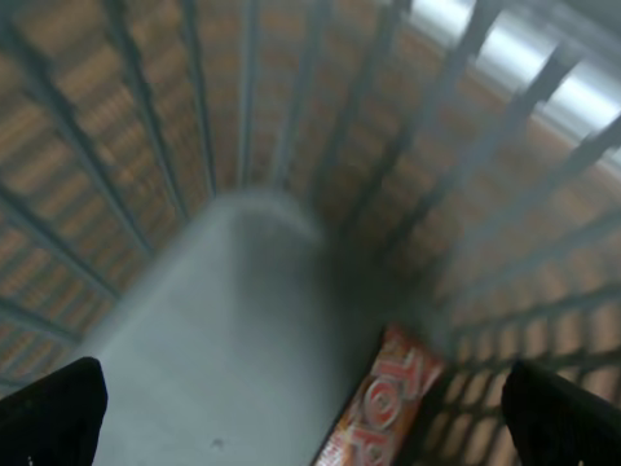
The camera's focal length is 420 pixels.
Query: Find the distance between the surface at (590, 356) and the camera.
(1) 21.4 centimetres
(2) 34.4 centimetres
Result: 1
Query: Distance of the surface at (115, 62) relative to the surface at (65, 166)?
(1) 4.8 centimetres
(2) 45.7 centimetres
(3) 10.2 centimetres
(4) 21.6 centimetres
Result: 1
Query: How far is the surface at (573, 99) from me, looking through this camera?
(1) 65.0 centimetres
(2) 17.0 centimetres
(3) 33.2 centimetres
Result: 2
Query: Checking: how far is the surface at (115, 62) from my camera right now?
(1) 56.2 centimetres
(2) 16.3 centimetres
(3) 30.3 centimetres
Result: 2
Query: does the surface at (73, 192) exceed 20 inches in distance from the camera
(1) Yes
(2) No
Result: 2
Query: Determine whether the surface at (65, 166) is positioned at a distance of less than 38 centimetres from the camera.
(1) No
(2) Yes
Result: 2
